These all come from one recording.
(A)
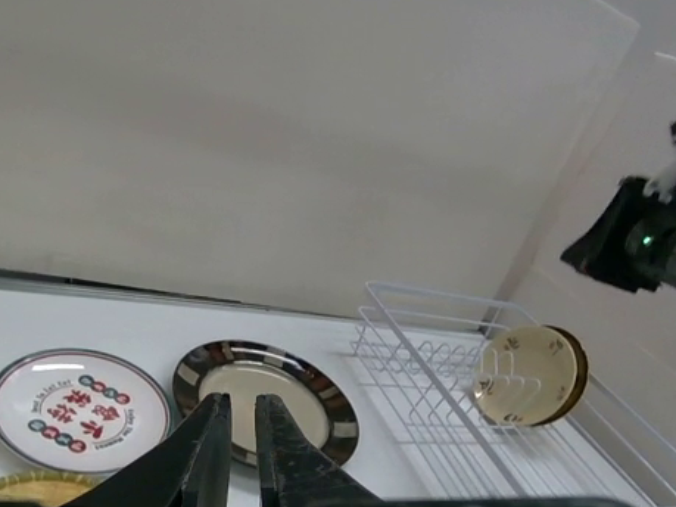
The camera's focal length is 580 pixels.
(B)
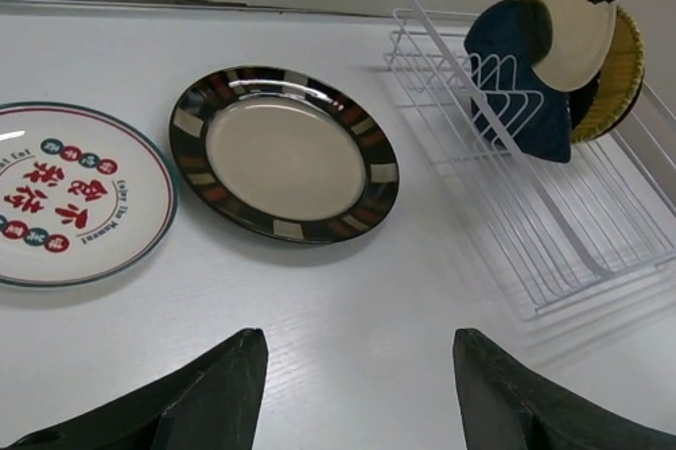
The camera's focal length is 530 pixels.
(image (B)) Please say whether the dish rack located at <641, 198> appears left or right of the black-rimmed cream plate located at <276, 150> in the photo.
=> right
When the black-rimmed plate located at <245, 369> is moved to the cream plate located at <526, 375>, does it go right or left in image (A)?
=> right
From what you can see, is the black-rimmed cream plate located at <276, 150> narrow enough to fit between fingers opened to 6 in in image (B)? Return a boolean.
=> false
